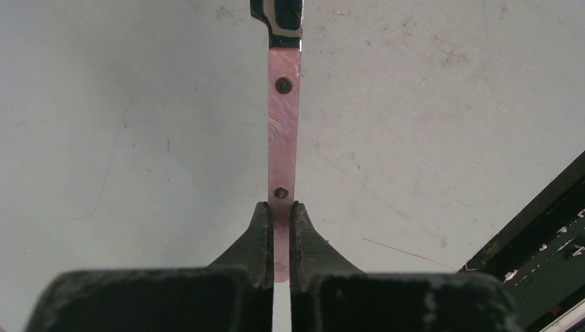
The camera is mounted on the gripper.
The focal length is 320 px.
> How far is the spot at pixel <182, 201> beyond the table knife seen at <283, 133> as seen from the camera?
The spot at pixel <182, 201> sits 181 mm further back.
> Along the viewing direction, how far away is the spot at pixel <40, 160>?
About 335 mm.
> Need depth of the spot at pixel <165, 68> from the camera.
273 mm, roughly.
